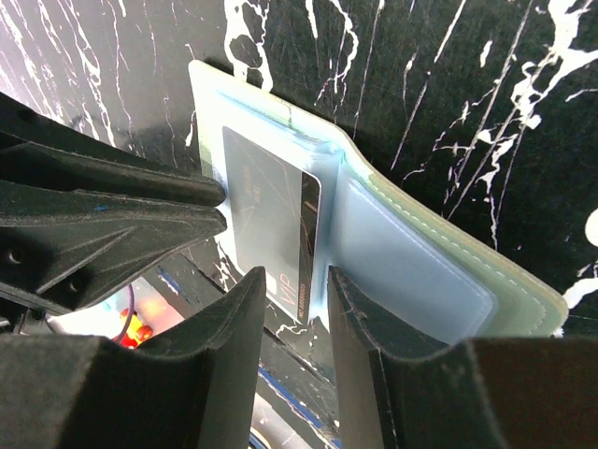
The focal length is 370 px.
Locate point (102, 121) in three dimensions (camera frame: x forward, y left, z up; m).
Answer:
(0.275, 0.149, 0.081)

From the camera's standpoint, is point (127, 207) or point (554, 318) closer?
point (554, 318)

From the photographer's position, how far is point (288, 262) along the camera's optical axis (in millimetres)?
159

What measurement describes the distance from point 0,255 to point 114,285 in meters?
0.044

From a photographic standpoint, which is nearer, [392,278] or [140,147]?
[392,278]

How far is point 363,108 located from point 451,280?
2.27 inches

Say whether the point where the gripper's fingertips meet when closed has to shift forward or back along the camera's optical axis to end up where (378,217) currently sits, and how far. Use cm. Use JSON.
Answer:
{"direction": "back", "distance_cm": 3.5}

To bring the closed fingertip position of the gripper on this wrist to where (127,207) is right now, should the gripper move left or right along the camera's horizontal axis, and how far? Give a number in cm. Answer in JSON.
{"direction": "left", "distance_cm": 6.5}

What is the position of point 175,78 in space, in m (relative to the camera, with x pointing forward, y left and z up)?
(0.176, 0.060, 0.073)

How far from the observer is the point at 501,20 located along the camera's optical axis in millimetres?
78

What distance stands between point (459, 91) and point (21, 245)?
6.45 inches

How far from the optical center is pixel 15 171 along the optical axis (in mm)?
139

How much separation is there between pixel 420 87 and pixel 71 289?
0.163 metres

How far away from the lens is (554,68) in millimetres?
76

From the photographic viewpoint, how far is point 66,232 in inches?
5.58

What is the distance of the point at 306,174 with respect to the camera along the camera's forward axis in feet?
0.409

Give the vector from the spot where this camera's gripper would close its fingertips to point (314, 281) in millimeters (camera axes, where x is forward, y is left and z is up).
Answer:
(4, -8, -2)

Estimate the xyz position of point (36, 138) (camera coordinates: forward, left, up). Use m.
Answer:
(0.136, 0.099, 0.034)

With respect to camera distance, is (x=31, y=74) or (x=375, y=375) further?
(x=31, y=74)

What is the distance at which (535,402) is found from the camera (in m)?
0.030

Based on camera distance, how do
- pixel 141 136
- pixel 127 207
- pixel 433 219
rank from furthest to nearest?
pixel 141 136, pixel 127 207, pixel 433 219

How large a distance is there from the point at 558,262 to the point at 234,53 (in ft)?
0.420

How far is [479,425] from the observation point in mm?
32

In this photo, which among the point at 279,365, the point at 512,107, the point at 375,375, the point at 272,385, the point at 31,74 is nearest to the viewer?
the point at 375,375

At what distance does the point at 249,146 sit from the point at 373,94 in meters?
0.053

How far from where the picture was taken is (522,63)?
0.079 meters

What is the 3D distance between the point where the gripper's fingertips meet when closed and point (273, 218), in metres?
0.026
